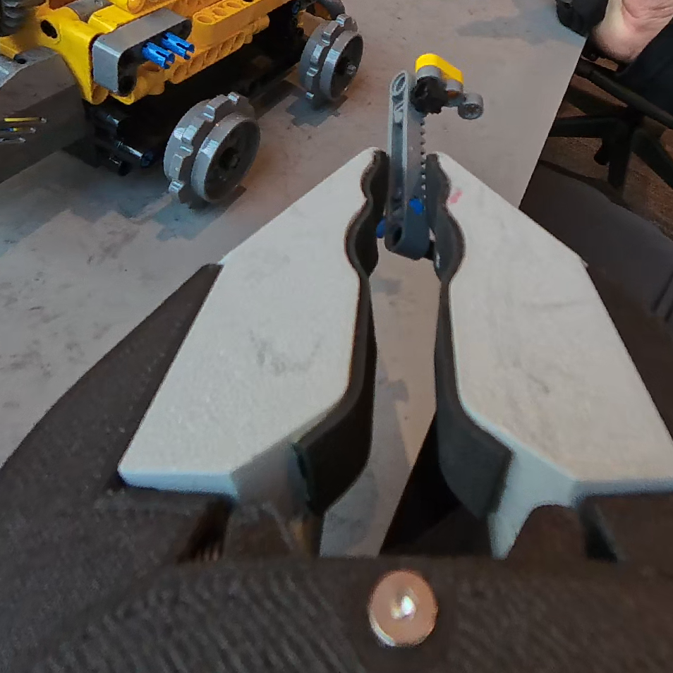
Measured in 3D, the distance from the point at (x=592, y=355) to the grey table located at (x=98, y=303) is 14cm.
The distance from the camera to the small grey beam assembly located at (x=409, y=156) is 14cm.
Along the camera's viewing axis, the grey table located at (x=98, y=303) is 17cm out.
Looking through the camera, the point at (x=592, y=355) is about 8cm away.
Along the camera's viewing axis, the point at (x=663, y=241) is 39cm out.
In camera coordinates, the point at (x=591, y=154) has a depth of 143cm.
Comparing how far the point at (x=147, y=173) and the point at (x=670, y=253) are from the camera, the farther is the point at (x=670, y=253).
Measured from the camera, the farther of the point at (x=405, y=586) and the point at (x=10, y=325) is the point at (x=10, y=325).
